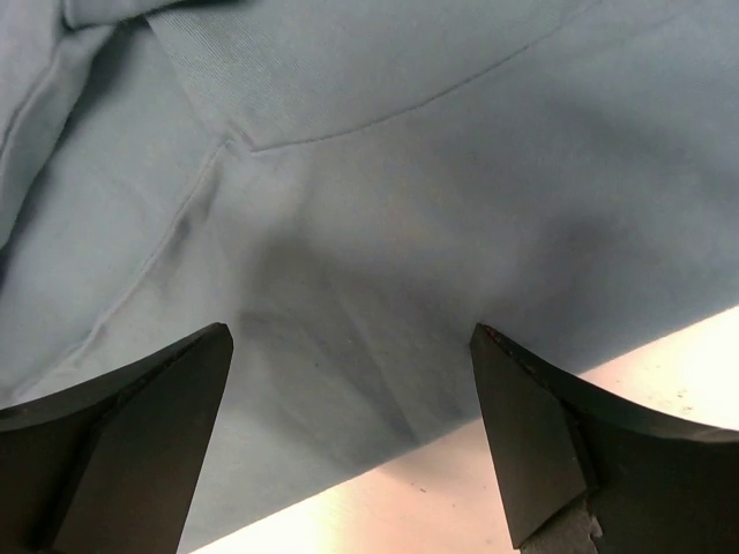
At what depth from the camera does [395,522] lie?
0.201 meters

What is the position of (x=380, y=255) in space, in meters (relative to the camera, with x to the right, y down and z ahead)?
(0.003, -0.009, 0.148)

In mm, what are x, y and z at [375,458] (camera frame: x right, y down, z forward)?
(2, 73, 187)

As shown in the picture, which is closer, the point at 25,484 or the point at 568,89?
the point at 25,484

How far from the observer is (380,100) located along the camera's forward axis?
12.7cm

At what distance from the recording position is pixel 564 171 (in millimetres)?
123

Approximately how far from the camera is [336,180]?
14.0cm

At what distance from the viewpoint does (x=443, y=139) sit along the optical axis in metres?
0.128

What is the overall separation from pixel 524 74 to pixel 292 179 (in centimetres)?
7.3

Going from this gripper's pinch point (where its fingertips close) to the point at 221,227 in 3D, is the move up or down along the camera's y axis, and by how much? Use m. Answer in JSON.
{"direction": "up", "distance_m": 0.036}

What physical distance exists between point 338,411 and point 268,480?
6.1 cm

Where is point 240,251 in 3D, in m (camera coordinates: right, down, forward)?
(-0.046, -0.012, 0.160)

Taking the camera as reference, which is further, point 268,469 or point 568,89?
point 268,469

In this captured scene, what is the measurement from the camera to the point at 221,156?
14.6 centimetres

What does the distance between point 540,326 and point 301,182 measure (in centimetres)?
8.9

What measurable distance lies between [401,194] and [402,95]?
0.092 ft

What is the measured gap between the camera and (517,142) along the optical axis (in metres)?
0.123

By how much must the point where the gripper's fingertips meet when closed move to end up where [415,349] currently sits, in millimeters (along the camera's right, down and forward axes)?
(22, 6, 10)

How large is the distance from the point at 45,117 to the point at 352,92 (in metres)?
0.107

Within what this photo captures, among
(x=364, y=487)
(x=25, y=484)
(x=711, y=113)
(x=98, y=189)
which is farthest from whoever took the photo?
(x=364, y=487)

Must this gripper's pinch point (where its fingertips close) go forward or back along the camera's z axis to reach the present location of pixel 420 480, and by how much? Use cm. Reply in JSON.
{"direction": "forward", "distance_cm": 3.7}

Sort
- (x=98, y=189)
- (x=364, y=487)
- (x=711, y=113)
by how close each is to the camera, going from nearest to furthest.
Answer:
(x=711, y=113), (x=98, y=189), (x=364, y=487)

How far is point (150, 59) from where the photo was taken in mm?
138

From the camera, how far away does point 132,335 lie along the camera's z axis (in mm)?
191

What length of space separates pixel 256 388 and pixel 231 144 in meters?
0.098

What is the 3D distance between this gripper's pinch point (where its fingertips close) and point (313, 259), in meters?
0.029

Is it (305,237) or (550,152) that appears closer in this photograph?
(550,152)
